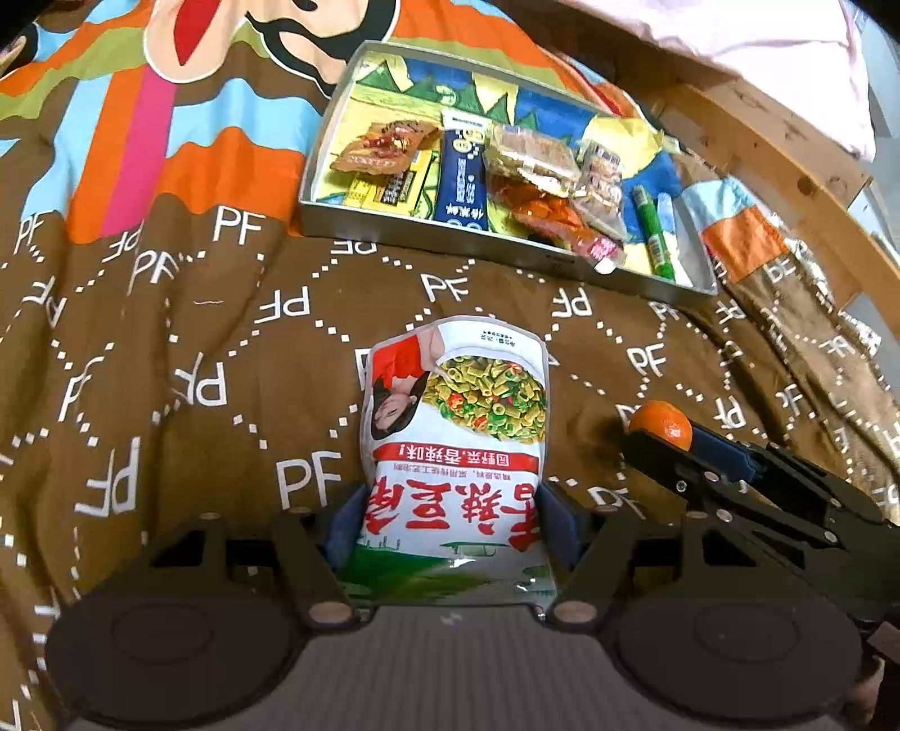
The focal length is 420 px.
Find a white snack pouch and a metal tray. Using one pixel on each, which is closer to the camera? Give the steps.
White snack pouch: at (454, 407), depth ≈ 16.1 cm
Metal tray: at (323, 219), depth ≈ 25.0 cm
Comparison: 16.1 < 25.0
Answer: white snack pouch
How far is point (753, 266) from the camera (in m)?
0.339
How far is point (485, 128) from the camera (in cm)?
33.4
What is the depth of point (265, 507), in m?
0.154
